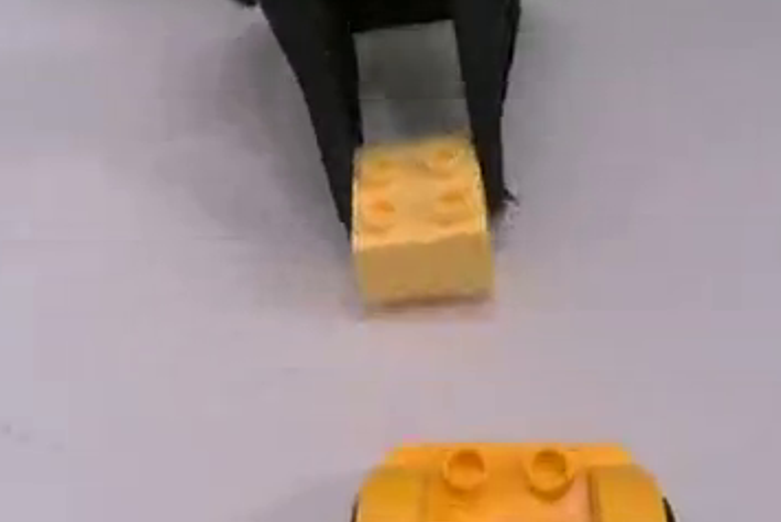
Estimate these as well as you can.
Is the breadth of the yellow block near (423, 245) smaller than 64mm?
Yes.
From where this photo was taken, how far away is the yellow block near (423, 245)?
Around 0.205m.
